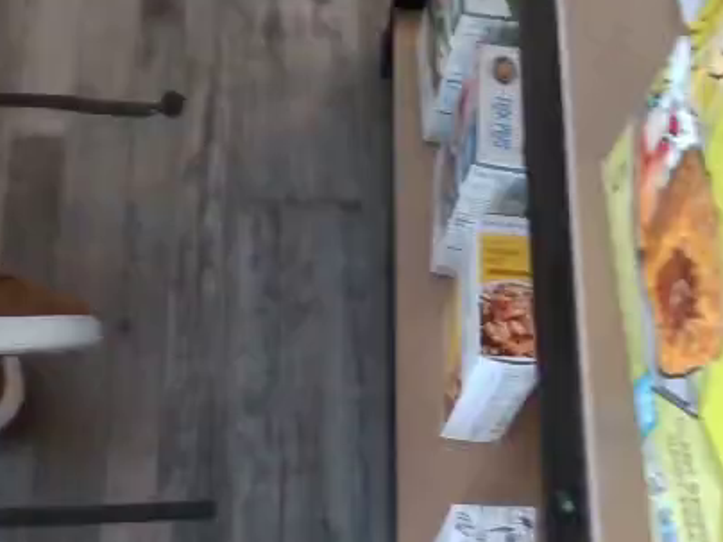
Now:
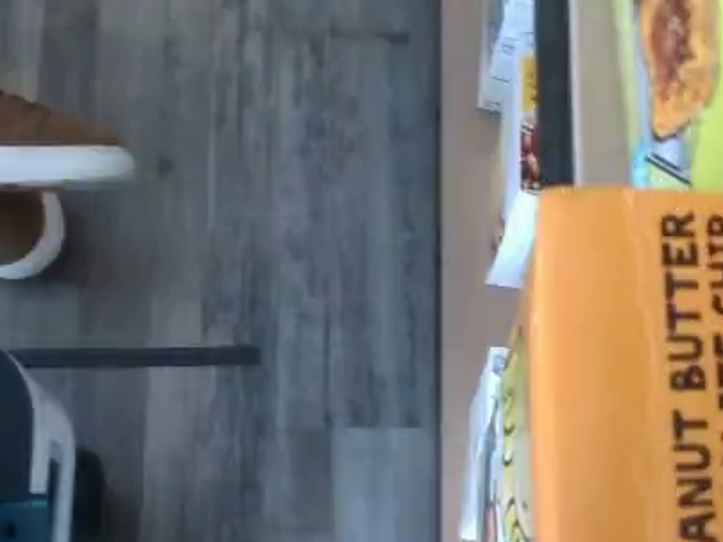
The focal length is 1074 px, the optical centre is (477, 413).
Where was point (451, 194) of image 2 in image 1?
[405, 354]
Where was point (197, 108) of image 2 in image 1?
[157, 270]
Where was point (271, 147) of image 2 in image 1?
[228, 308]
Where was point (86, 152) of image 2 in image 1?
[57, 321]
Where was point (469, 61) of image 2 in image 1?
[421, 231]
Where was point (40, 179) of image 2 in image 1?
[10, 347]
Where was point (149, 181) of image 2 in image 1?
[112, 344]
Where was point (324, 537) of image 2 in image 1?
out of view
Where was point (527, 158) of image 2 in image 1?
[485, 326]
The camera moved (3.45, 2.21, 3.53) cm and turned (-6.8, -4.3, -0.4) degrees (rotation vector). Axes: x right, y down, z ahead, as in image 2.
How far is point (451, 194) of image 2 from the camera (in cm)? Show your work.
Match in image 1: (405, 354)
Lens distortion: small
Without the rotation = (405, 354) rotated by (6.8, 4.3, 0.4) degrees = (486, 225)
Shift in x = 486 - 451 = 35 px
Pixels from centre = 486 - 477 = 9 px
Depth = (focal length * move right - pixels from centre * move ahead) / shift = (1074 * 3.45 - 9 * 3.53) / 35 = (3705.3 - 31.77) / 35 = 3673.53 / 35 = 105.0 cm
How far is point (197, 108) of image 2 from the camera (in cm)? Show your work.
Match in image 1: (157, 270)
Lens distortion: small
Without the rotation = (157, 270) rotated by (6.8, 4.3, 0.4) degrees = (238, 140)
Shift in x = 238 - 197 = 41 px
Pixels from centre = 238 - 477 = -239 px
Depth = (focal length * move right - pixels from centre * move ahead) / shift = (1074 * 3.45 - (-239) * 3.53) / 41 = (3705.3 - (-843.67)) / 41 = 4548.97 / 41 = 111.0 cm
